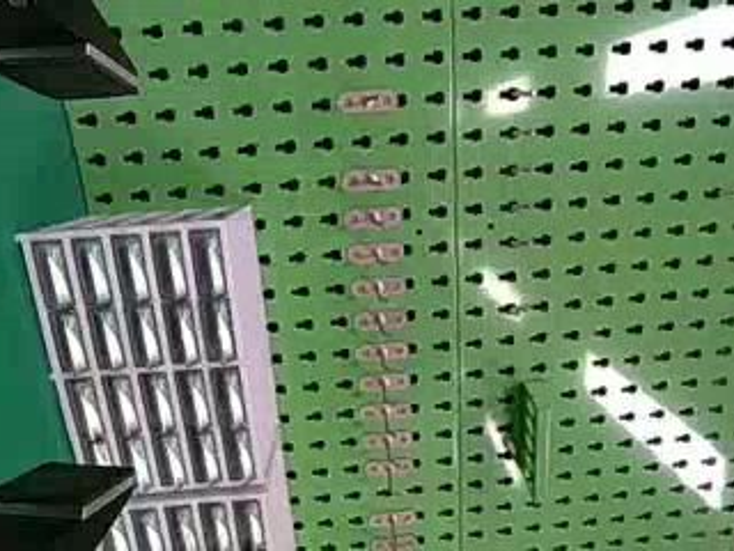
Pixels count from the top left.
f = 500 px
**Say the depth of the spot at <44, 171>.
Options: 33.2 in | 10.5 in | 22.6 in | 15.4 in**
22.6 in

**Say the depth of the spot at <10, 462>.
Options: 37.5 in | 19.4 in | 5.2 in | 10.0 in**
19.4 in

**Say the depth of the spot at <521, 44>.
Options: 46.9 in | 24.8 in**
24.8 in

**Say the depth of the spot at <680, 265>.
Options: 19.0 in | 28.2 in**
28.2 in

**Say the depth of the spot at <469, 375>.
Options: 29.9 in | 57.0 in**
29.9 in

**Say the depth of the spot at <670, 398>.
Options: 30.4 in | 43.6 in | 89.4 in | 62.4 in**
30.4 in

